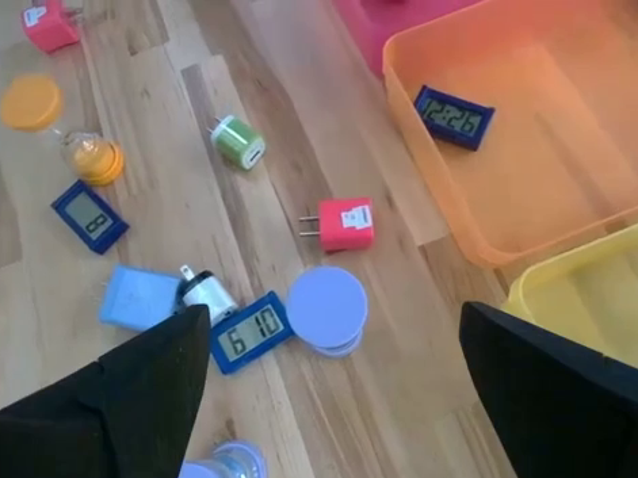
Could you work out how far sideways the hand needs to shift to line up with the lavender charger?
left 13.0 cm

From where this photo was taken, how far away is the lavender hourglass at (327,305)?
23.6 cm

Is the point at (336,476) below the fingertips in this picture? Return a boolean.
true

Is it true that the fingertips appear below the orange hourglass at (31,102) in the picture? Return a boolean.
true

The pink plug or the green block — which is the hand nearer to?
the pink plug

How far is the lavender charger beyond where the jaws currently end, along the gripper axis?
19.5 cm

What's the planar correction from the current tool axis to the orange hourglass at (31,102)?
left 20.2 cm and up 4.1 cm

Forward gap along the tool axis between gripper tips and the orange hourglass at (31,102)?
22.6 cm

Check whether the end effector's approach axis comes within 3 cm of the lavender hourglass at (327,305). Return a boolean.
false

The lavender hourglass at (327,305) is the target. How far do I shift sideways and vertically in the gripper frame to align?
right 0.3 cm and down 5.8 cm

